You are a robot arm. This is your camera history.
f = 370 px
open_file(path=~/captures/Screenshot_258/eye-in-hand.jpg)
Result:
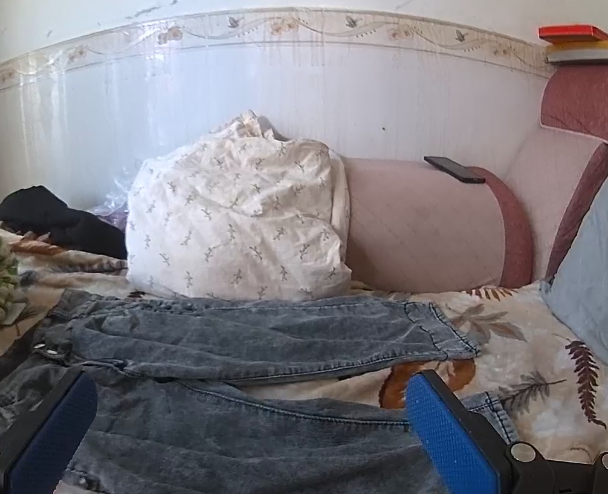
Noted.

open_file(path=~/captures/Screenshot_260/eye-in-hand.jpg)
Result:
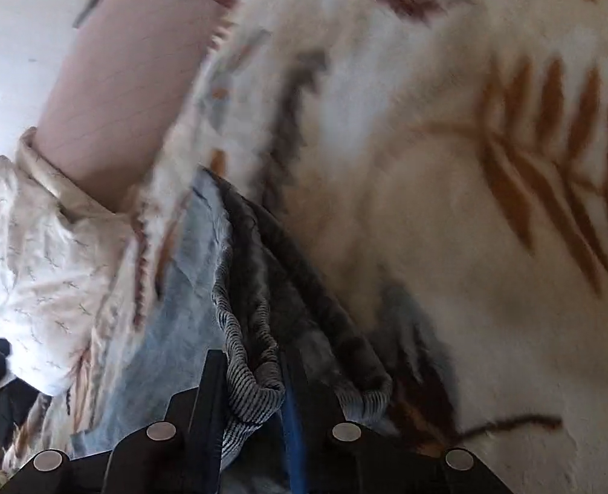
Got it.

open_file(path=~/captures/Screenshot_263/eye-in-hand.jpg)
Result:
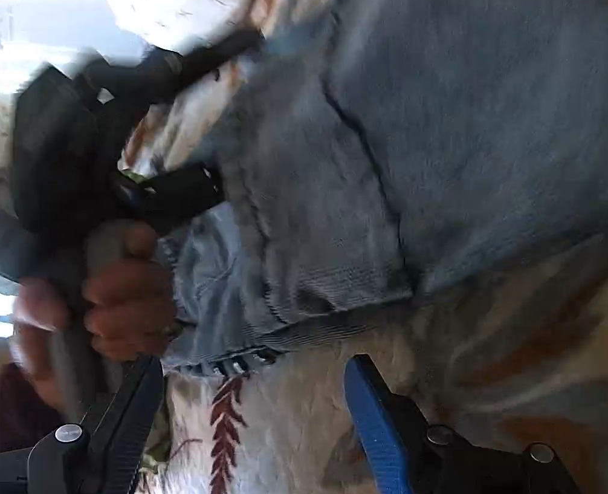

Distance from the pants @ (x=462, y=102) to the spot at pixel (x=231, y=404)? 0.264m
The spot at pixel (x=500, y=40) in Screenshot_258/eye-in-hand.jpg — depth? 0.809m
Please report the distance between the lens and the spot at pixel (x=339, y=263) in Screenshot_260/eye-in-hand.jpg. 0.167m
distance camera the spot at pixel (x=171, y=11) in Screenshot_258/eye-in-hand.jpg 0.795m
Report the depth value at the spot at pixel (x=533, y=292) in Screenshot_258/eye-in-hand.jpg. 0.672m
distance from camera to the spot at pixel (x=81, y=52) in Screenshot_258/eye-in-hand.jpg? 0.816m
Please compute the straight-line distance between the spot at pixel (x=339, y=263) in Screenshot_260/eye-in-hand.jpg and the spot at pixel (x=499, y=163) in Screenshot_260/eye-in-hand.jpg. 0.084m
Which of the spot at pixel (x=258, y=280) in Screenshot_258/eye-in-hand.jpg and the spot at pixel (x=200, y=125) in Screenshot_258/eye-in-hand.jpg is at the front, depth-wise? the spot at pixel (x=258, y=280) in Screenshot_258/eye-in-hand.jpg
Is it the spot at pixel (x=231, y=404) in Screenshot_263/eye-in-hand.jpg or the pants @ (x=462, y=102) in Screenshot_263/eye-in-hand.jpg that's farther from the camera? the spot at pixel (x=231, y=404) in Screenshot_263/eye-in-hand.jpg
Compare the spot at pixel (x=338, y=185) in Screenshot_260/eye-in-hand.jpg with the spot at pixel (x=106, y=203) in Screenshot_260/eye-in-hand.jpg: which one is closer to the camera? the spot at pixel (x=338, y=185) in Screenshot_260/eye-in-hand.jpg
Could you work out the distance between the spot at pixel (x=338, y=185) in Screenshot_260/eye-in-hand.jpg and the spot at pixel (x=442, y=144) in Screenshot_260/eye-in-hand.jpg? 0.064m
